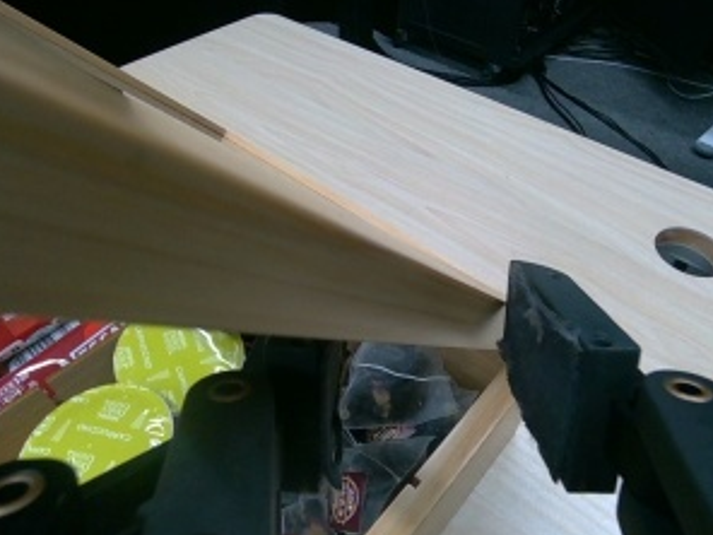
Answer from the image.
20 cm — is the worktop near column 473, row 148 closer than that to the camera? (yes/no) no
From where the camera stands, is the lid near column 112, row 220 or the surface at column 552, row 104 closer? The nearer one is the lid near column 112, row 220.
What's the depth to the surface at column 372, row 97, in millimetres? I'd estimate 510 mm.
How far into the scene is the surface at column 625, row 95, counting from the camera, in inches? 67.4 in.
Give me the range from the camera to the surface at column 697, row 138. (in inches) The surface at column 697, row 138 sits about 60.3 in away.
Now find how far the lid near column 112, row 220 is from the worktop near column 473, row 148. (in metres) About 0.434 m.
